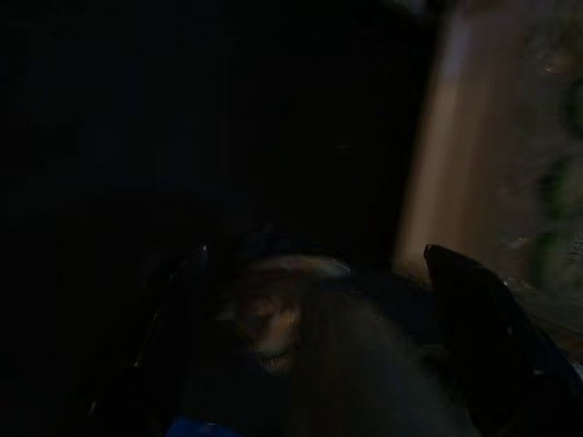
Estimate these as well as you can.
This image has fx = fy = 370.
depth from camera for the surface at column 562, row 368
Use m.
approx. 0.066 m
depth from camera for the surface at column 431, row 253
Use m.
approx. 0.113 m
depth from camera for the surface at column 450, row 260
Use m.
approx. 0.102 m
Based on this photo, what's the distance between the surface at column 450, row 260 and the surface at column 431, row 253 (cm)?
approx. 1.1 cm
